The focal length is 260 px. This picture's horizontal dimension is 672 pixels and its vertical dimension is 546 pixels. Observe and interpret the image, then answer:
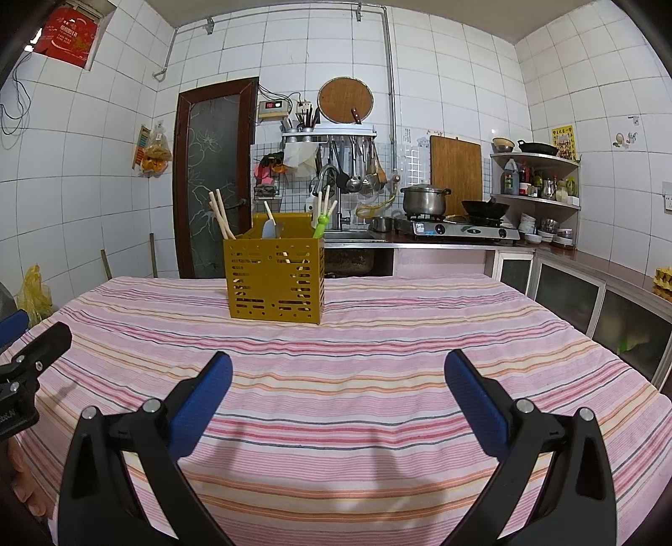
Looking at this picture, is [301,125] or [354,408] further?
[301,125]

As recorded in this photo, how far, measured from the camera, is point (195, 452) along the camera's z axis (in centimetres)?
14.7

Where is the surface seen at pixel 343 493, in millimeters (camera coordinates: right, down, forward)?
(4, 145, 127)

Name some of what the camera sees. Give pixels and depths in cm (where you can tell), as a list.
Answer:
- pale spatula [271, 227]
- black wok [485, 208]: 128.6 cm
- steel pot [424, 198]: 126.5 cm
- green-handled utensil [320, 225]: 41.3 cm

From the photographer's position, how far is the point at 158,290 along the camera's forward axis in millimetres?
489

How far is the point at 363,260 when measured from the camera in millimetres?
1254

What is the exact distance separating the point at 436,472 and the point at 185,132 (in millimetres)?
2122

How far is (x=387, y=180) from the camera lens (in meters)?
1.559

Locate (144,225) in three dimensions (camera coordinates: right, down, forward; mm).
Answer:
(-1437, -378, 1518)

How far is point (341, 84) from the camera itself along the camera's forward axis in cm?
139.8

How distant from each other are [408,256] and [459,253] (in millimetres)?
299

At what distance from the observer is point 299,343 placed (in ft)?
1.068

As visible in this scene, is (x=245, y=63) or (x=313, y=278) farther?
(x=245, y=63)

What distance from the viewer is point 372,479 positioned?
0.138m

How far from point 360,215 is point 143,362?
150.1cm

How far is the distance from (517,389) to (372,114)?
1761 millimetres

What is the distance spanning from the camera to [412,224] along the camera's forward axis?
48.15 inches

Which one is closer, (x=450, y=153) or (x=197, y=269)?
(x=450, y=153)
